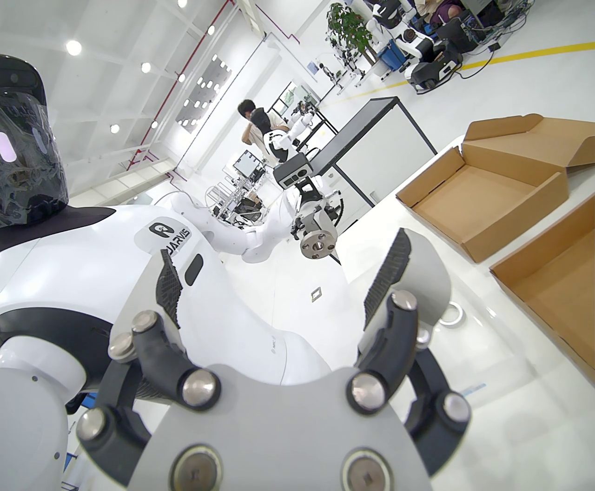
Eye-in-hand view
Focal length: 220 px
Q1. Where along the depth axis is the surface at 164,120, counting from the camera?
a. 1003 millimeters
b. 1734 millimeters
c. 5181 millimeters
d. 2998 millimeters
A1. c

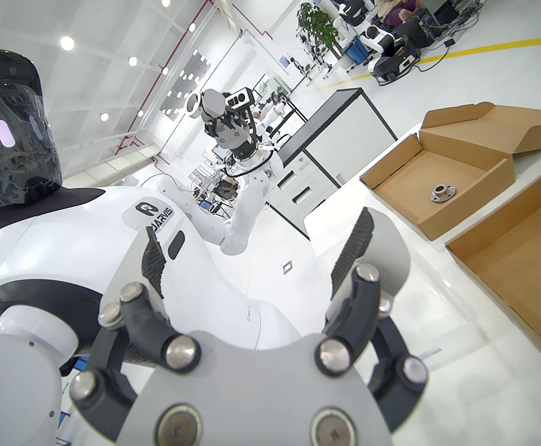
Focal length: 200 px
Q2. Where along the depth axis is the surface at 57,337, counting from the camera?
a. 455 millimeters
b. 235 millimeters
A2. b

